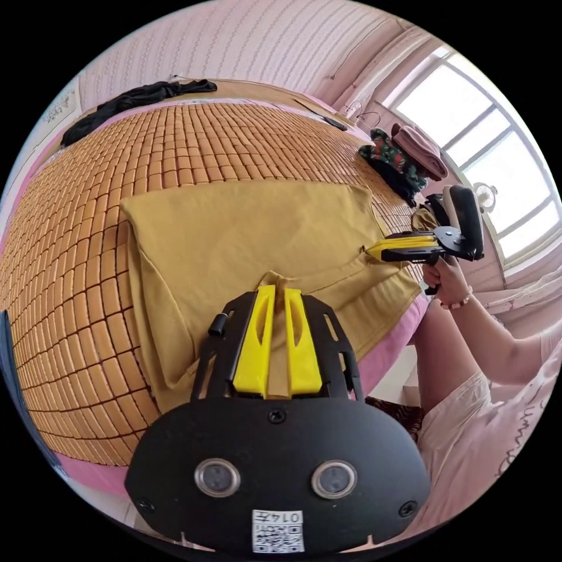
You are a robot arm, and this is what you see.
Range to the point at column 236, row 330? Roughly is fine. 3 inches from the camera.
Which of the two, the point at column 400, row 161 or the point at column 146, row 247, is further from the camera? My answer is the point at column 400, row 161.
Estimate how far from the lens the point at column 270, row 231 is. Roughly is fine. Depth: 9 inches.
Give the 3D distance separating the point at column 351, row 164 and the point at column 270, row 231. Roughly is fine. Just about 19 inches.
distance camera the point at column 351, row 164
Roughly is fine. Roughly 18 inches.
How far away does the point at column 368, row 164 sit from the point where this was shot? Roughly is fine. 21 inches from the camera.
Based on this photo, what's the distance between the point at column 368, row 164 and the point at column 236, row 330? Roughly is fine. About 32 inches apart.
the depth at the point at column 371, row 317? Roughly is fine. Around 10 inches.
